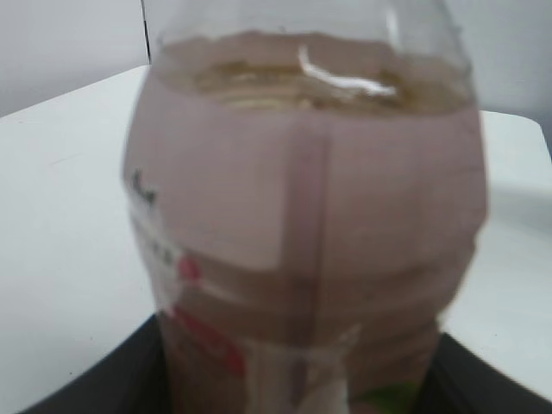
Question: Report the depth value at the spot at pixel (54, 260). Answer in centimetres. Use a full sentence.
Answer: The spot at pixel (54, 260) appears at a camera distance of 25.8 centimetres.

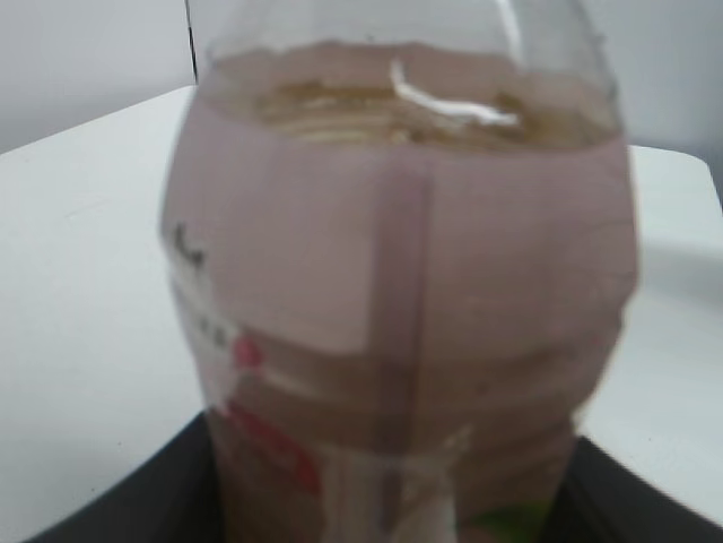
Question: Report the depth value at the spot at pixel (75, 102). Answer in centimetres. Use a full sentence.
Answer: The spot at pixel (75, 102) appears at a camera distance of 52.7 centimetres.

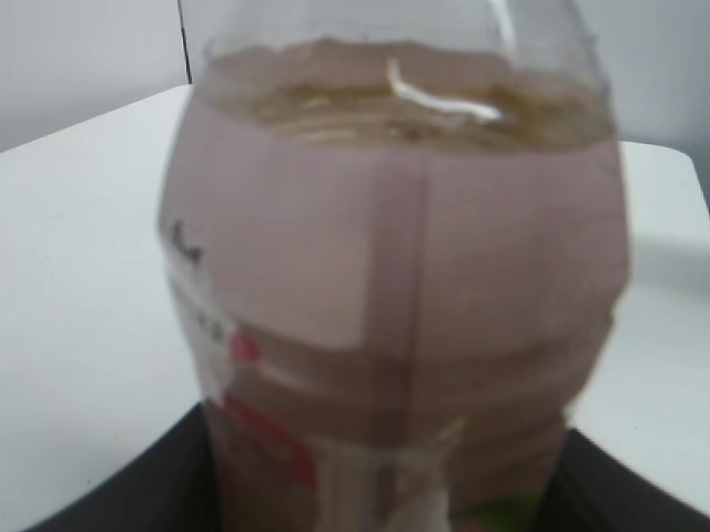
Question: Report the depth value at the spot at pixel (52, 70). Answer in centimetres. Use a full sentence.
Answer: The spot at pixel (52, 70) appears at a camera distance of 50.4 centimetres.

